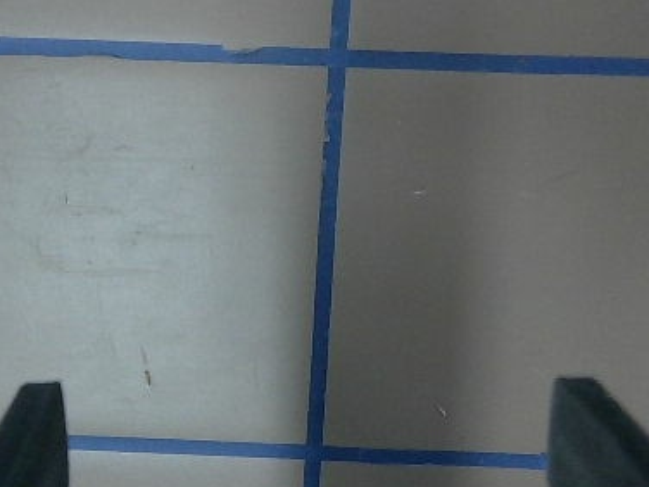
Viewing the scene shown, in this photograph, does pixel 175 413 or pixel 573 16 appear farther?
pixel 175 413

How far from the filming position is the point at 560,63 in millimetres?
450

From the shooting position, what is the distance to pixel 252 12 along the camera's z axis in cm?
43.2

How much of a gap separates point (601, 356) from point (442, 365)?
93 millimetres

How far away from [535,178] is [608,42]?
83 millimetres

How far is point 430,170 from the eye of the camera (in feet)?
1.513

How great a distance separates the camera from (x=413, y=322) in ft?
1.590

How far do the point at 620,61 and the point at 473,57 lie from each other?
8.0cm

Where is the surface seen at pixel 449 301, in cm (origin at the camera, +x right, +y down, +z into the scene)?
(7.2, 3.3, 48.3)

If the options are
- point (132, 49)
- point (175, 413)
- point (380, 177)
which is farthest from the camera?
point (175, 413)

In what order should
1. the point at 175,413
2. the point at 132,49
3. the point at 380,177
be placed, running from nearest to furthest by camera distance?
the point at 132,49 → the point at 380,177 → the point at 175,413

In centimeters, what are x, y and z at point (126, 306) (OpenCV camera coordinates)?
(-11.6, 3.7, 47.1)

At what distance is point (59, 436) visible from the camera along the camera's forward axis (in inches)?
5.41

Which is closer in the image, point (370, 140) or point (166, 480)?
point (370, 140)

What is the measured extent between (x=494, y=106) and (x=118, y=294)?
240 millimetres

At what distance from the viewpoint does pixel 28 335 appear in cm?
47.2

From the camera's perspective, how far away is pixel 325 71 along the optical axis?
443 mm

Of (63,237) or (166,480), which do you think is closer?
(63,237)

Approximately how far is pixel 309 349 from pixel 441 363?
7.8 cm

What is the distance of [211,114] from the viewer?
17.51 inches

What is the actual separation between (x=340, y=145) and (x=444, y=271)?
96 millimetres

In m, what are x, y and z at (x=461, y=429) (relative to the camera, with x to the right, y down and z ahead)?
(0.082, 0.112, 0.505)

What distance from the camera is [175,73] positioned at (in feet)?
1.435
